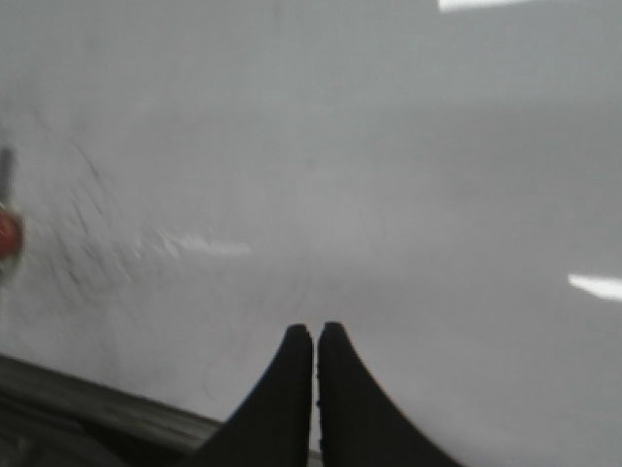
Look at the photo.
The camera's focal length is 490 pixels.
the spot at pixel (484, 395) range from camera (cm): 20.0
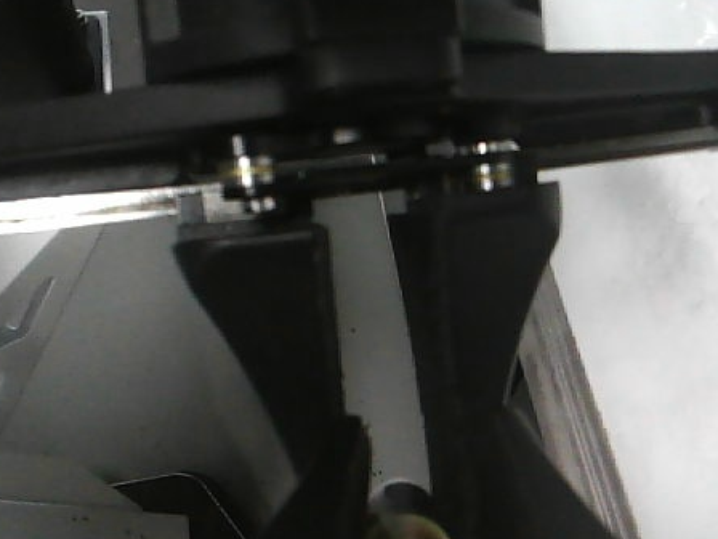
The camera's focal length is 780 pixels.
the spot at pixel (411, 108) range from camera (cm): 12.1
